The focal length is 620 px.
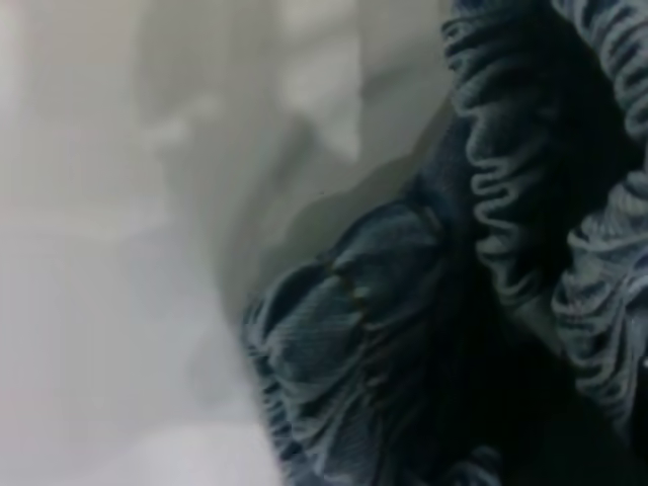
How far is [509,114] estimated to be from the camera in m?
0.12

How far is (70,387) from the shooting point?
0.420ft

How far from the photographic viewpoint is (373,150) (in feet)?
0.43

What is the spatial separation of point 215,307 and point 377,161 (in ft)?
0.15

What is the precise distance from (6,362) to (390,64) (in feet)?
0.32

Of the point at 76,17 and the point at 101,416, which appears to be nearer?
the point at 76,17

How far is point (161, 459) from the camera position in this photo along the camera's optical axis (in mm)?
141

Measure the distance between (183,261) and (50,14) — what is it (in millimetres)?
51

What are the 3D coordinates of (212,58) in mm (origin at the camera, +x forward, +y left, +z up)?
(117, 22, 36)

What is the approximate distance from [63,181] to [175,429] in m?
0.06

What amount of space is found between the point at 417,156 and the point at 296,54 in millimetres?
34

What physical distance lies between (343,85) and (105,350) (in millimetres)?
73

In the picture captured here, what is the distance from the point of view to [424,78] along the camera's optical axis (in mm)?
130

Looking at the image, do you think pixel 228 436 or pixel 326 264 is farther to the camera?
pixel 228 436

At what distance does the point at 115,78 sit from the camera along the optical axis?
0.11 metres

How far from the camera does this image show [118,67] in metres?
0.11

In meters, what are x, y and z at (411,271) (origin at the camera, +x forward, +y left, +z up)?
(0.121, -0.016, -0.004)

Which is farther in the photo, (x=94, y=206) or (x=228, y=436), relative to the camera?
(x=228, y=436)

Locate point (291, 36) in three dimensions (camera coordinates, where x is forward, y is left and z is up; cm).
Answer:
(12.1, 0.8, 4.2)

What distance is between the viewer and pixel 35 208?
0.11m

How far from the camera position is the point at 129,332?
129 mm
